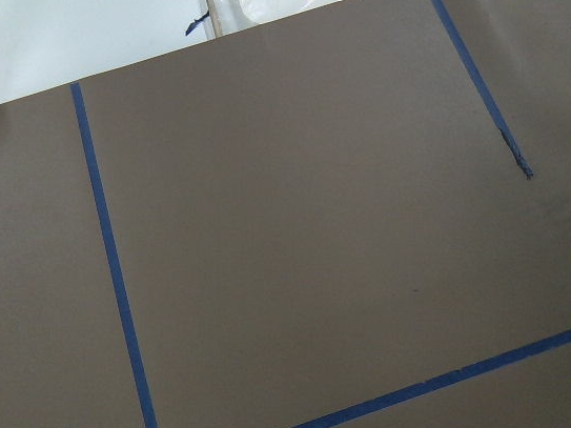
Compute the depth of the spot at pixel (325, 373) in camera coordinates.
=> 42.8 cm
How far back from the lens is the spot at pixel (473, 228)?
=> 46.2 cm
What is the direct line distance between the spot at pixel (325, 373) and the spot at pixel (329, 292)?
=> 7.1 cm
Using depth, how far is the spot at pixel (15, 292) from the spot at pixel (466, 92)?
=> 48.7 cm
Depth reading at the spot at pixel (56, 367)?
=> 43.8 cm
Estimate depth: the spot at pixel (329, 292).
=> 44.9 cm
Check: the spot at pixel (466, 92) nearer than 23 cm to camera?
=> no
